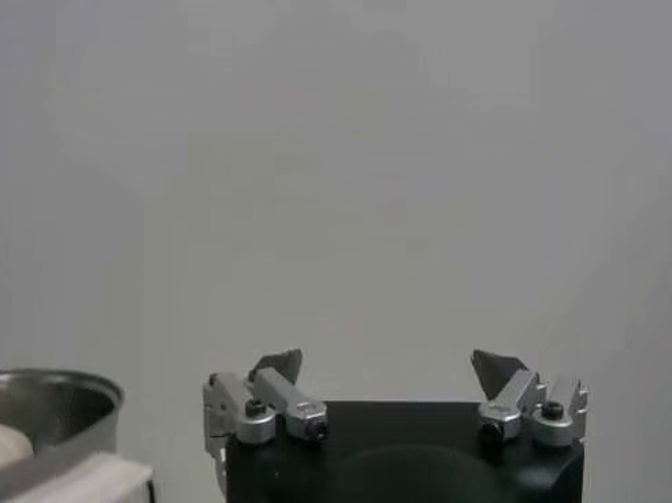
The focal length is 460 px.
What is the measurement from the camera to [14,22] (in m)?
0.711

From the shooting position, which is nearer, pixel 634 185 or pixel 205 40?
pixel 634 185

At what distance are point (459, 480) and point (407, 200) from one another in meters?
0.434

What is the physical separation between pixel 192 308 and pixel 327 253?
0.199m

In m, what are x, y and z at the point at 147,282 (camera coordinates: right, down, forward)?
(-0.254, 0.042, 0.631)

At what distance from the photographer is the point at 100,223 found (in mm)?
653

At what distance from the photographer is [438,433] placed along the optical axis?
150 millimetres

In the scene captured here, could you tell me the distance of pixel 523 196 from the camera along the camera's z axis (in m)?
0.502

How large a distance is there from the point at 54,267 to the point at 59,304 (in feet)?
0.174

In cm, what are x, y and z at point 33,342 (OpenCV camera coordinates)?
(-42.9, 13.0, 67.1)

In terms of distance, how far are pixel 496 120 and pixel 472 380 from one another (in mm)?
302

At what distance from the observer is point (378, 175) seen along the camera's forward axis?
21.66 inches

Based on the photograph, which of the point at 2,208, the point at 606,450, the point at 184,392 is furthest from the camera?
the point at 2,208

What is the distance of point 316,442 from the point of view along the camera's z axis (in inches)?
5.79

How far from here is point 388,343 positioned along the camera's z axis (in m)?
0.539

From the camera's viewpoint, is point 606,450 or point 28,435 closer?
point 28,435

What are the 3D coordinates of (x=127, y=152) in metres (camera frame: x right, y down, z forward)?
(-0.287, -0.137, 0.649)

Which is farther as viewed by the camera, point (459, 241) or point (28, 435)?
point (459, 241)

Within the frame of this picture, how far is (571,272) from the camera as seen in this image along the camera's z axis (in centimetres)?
48.5

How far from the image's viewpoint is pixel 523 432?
0.152 meters

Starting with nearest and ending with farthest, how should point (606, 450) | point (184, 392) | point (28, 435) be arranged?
point (28, 435) < point (606, 450) < point (184, 392)

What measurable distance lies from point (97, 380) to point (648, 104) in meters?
0.628

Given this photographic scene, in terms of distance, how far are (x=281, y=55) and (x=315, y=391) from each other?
437 millimetres
